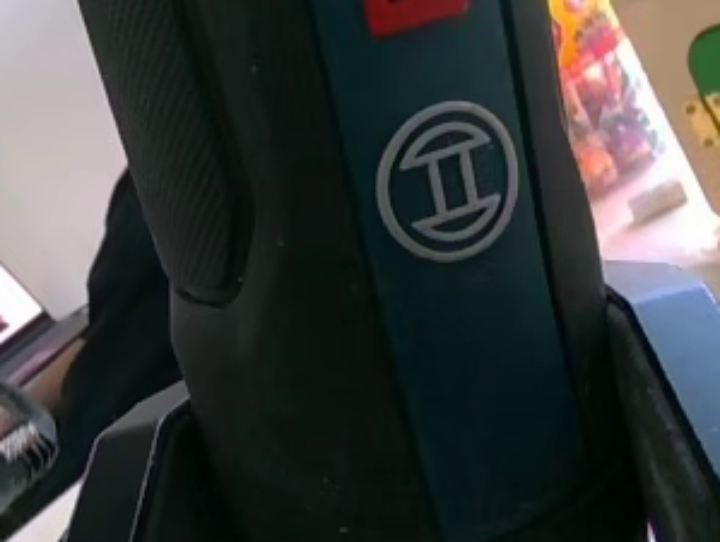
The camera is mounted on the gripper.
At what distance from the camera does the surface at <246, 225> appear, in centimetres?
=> The surface at <246, 225> sits about 6.4 centimetres away.
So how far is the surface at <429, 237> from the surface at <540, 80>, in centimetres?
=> I get 1.4 centimetres.
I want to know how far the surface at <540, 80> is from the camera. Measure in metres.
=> Depth: 0.067 metres.
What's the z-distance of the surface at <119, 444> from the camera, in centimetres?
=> 8.0 centimetres or so.
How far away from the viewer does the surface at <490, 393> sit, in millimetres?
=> Close to 69 millimetres.
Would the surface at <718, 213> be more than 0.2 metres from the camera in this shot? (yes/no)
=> Yes.
